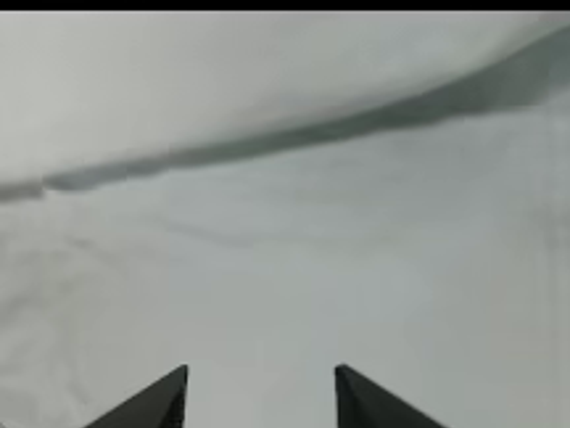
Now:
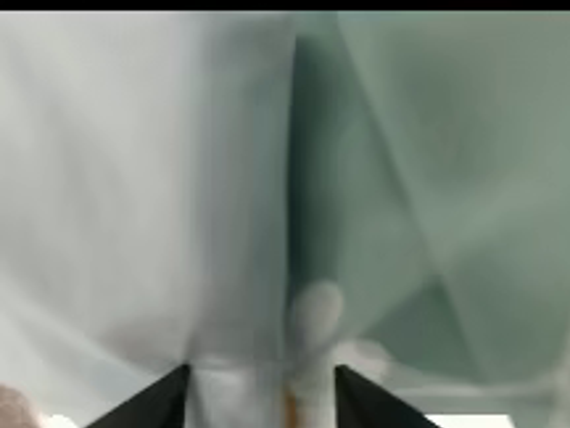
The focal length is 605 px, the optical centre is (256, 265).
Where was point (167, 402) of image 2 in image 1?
on the gripper
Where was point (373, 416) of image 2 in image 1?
on the gripper
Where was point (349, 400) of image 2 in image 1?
on the gripper
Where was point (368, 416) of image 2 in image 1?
on the gripper
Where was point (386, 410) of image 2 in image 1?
on the gripper
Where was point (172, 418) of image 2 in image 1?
on the gripper
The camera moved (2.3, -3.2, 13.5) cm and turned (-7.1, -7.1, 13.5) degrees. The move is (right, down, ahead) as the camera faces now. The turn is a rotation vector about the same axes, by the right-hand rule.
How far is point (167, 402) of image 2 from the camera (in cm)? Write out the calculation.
In image 1: it moves with the camera, so can't triangulate
Depth ≈ 16.2 cm
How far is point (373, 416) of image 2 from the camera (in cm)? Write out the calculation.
In image 1: it moves with the camera, so can't triangulate
Depth ≈ 15.6 cm
